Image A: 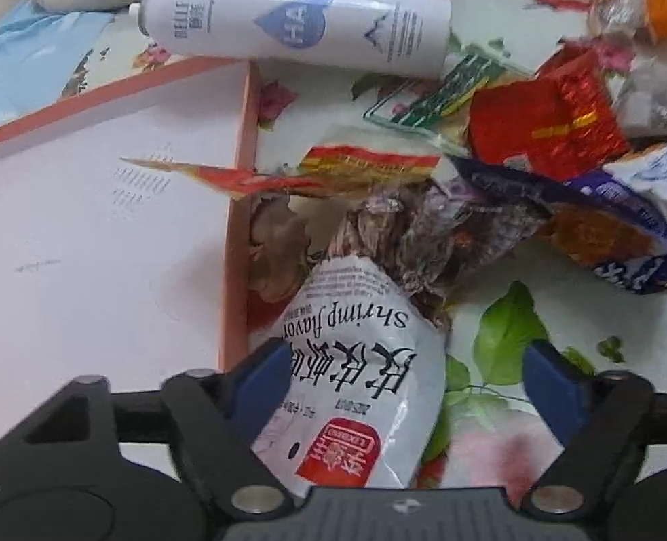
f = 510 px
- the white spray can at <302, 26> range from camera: 293 millimetres
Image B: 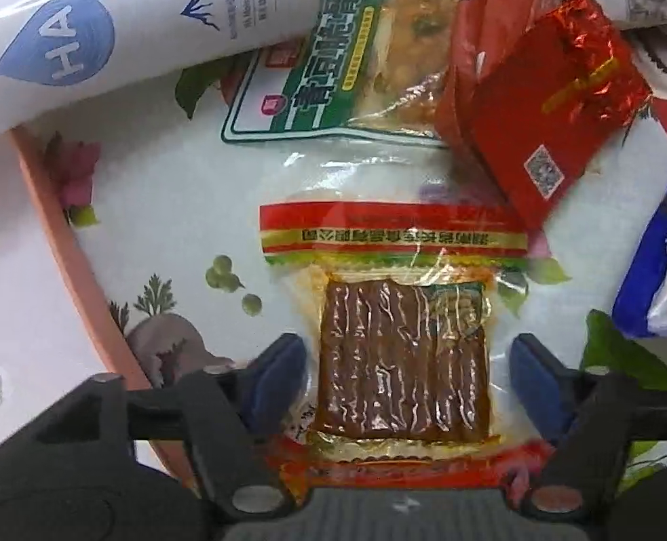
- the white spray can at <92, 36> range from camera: 146 millimetres
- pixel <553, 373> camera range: 106 millimetres
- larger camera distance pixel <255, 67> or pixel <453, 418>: Pixel <255, 67>
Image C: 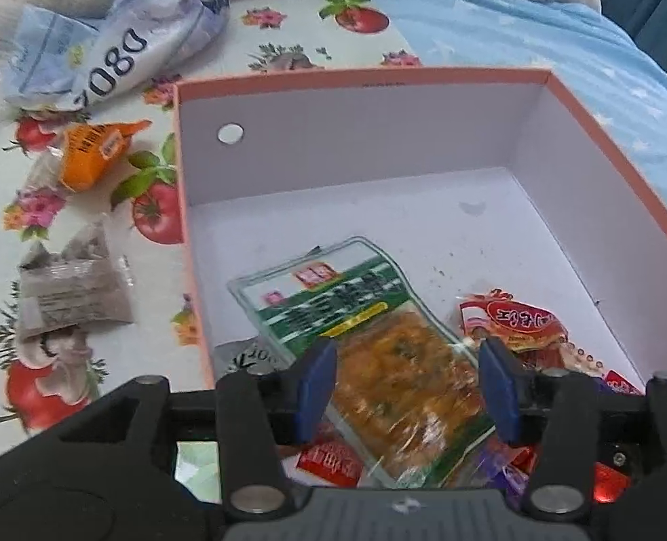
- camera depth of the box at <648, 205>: 303 millimetres
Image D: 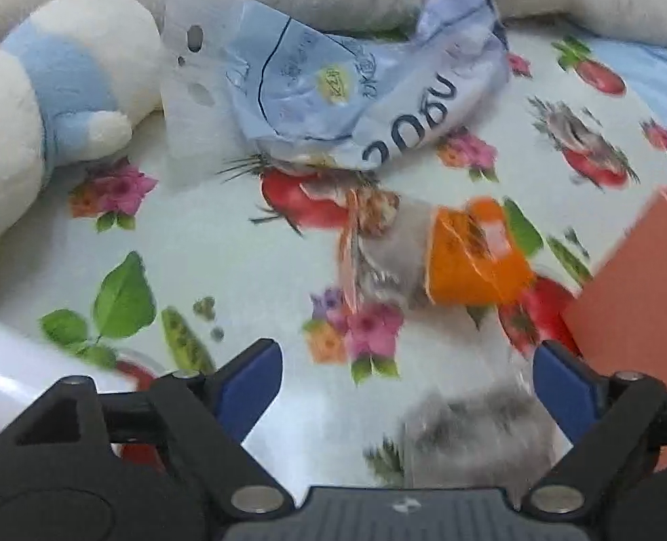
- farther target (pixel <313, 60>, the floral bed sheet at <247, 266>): Pixel <313, 60>
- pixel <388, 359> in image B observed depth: 157 millimetres
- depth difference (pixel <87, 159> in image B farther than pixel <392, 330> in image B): 41 millimetres
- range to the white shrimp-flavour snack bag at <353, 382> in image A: 185 millimetres
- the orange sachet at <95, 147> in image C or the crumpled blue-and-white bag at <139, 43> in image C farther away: The crumpled blue-and-white bag
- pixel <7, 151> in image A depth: 401 millimetres
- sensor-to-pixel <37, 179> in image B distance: 172 millimetres
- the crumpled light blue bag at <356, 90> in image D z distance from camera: 338 millimetres
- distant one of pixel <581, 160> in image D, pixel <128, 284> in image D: Pixel <581, 160> in image D
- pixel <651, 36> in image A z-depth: 287 millimetres
